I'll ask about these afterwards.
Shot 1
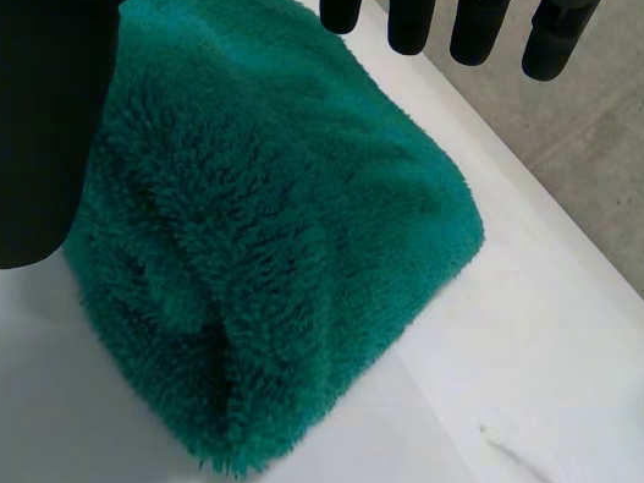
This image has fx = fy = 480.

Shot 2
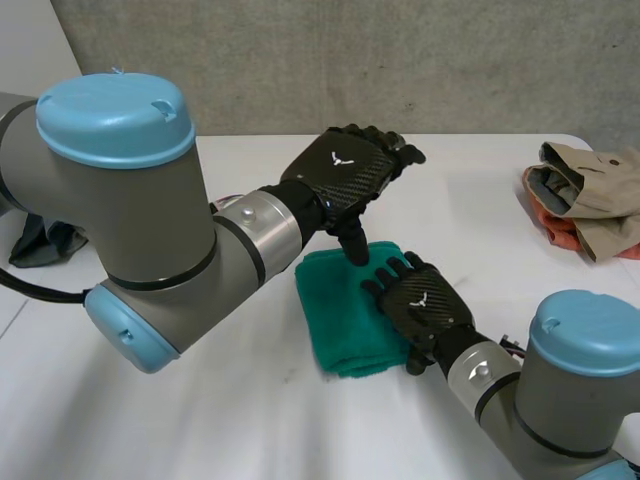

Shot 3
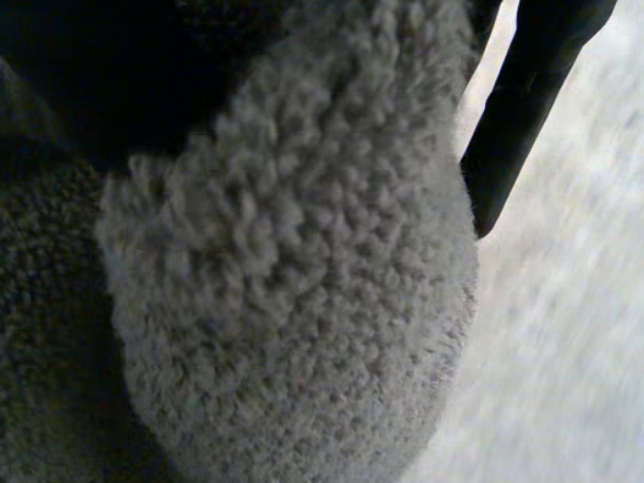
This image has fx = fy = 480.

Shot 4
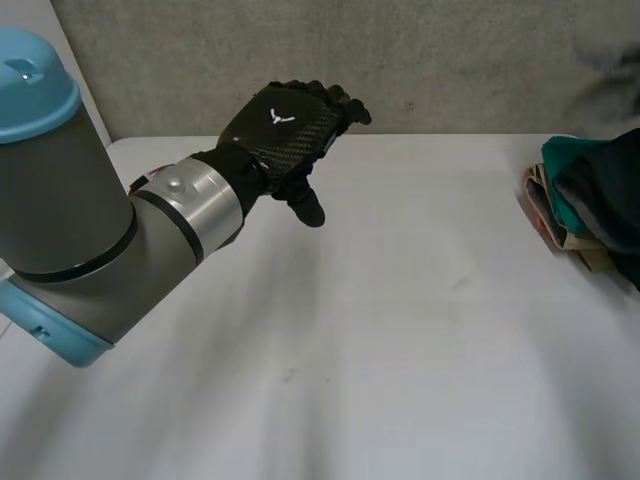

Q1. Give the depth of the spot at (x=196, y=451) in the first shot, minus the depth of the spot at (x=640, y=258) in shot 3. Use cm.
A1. -47.2 cm

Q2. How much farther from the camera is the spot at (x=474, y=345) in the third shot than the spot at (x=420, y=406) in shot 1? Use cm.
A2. 34.2 cm

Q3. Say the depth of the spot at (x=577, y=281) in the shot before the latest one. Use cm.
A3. 56.7 cm

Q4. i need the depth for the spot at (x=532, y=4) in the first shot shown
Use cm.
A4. 66.4 cm

